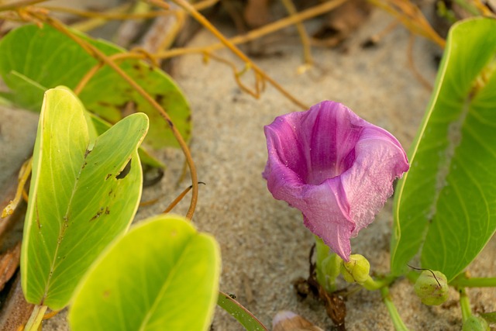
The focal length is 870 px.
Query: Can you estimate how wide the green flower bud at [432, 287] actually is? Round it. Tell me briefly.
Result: Approximately 1 centimetre.
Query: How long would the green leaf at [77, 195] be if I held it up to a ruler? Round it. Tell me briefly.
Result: Approximately 7 centimetres.
